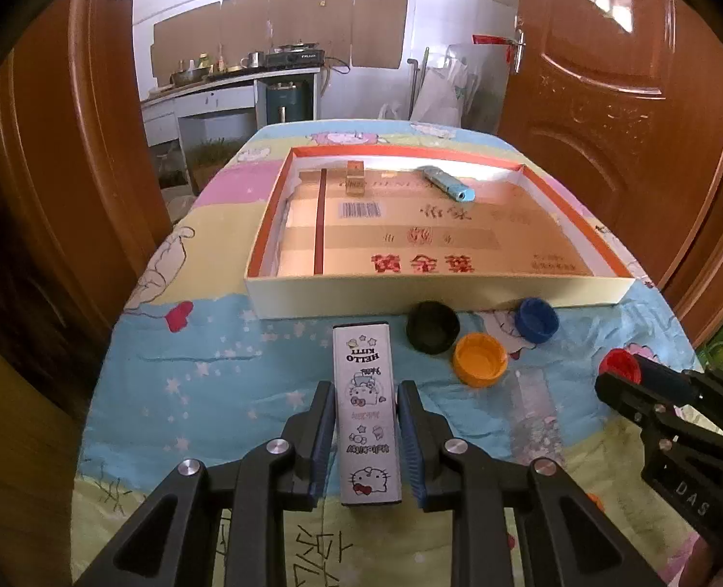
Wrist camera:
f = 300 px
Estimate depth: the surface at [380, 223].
0.242 m
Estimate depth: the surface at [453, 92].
1.152 m
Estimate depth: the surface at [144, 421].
0.117 m
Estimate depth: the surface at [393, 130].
0.500 m
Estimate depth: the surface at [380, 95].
1.703 m
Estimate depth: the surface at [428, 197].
0.279 m
